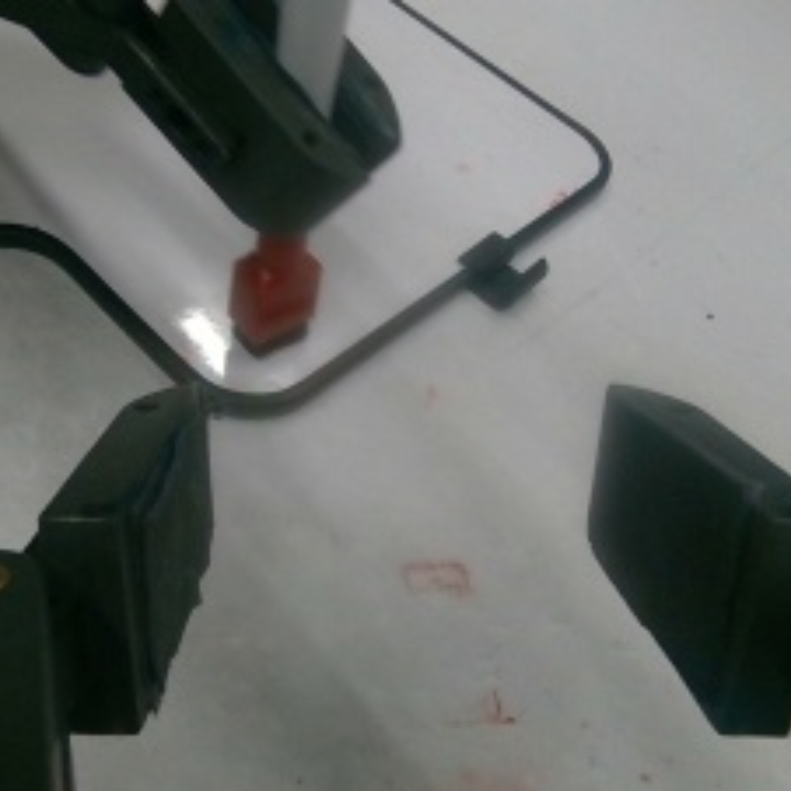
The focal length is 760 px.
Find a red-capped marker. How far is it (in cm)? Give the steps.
Location: (278, 271)
Edges: (232, 294), (316, 294)
Span in pixels = 316 - 232 = 84 px
True span ≈ 1.8 cm
Depth = focal length · true span / span in pixels = 760 · 1.8 / 84 = 16.3 cm
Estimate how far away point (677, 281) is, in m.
0.218
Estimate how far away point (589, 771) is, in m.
0.140
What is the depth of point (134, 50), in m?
0.115
